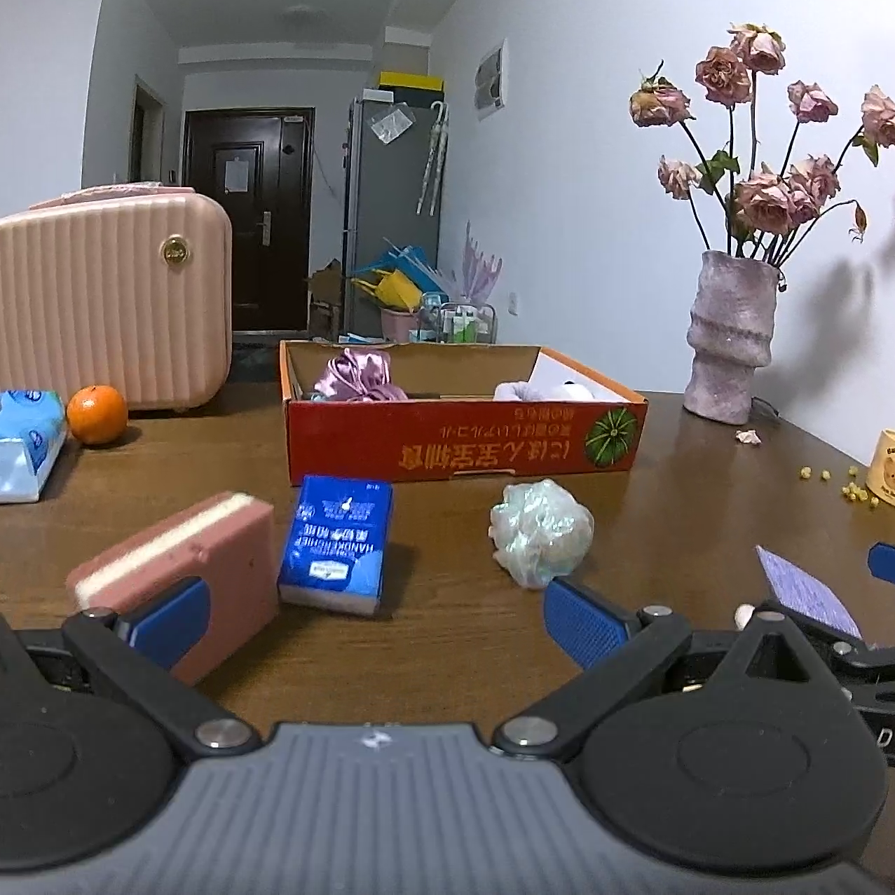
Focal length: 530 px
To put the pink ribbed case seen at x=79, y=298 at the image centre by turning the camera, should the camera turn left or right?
left

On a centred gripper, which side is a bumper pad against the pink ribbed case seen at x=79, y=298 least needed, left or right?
right

